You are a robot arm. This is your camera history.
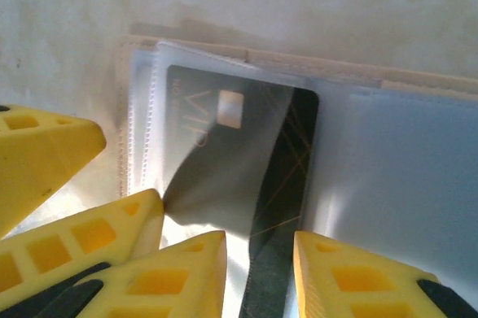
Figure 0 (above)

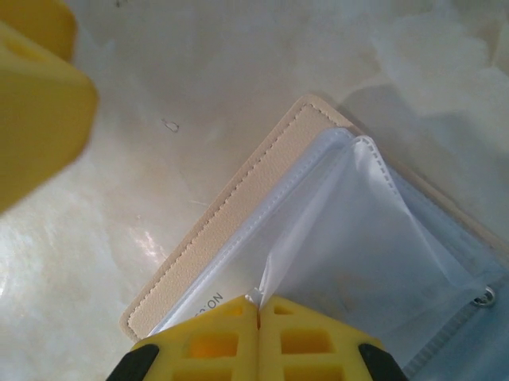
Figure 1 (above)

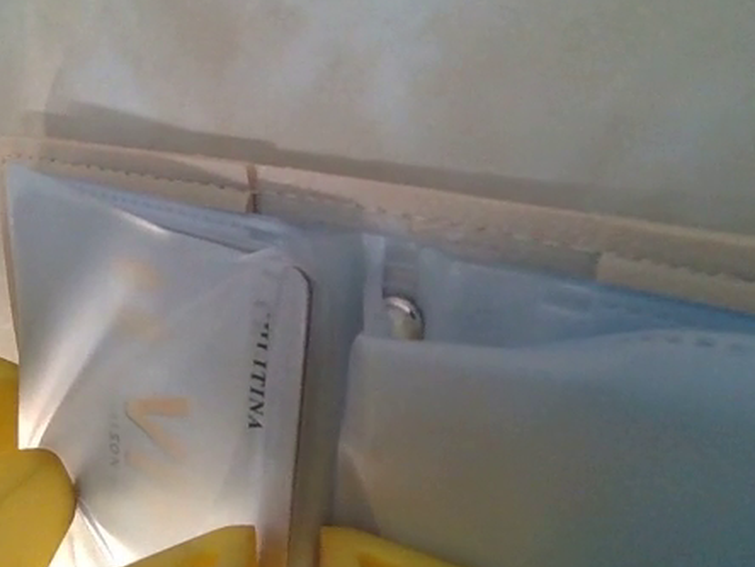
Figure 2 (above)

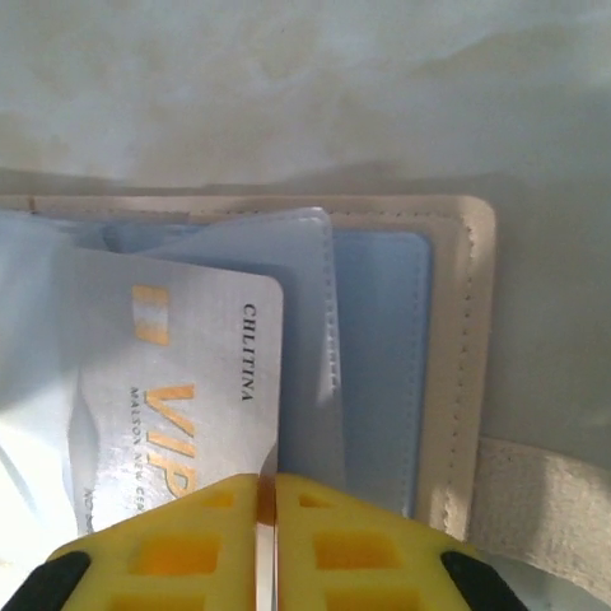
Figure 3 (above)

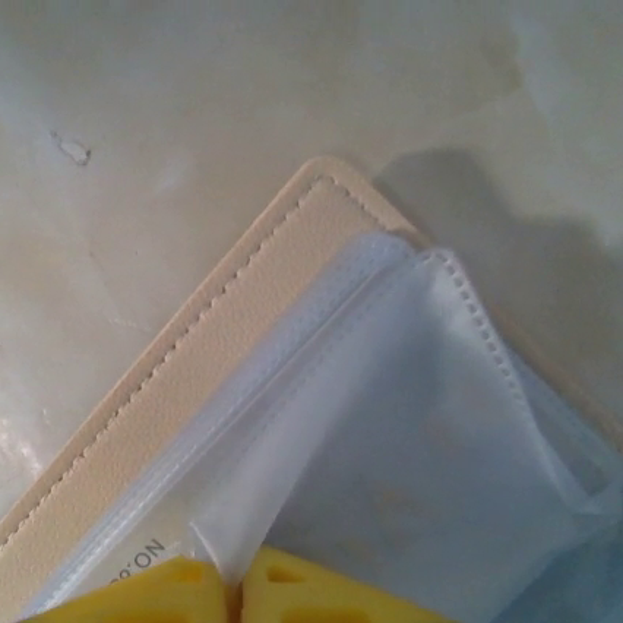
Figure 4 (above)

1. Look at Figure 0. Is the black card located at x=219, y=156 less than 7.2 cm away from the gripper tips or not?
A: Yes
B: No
A
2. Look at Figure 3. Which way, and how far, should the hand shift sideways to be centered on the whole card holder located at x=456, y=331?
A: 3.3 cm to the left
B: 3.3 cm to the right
B
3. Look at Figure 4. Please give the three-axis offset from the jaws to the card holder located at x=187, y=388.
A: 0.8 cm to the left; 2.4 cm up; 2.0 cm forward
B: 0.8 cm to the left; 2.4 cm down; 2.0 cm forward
A
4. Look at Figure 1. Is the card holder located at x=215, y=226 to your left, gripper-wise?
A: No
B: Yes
B
